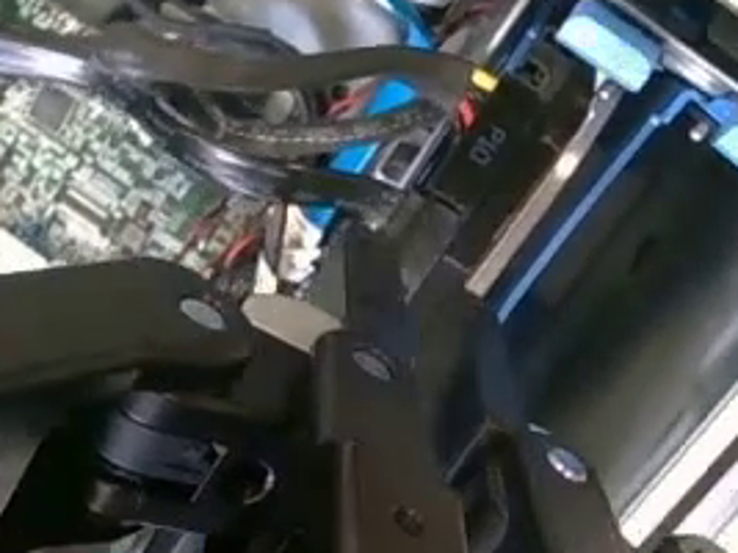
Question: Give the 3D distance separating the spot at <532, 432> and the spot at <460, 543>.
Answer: 35mm.

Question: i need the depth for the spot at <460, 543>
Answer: 94mm.

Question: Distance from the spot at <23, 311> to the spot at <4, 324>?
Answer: 3mm.

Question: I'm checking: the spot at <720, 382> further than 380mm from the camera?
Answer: No.

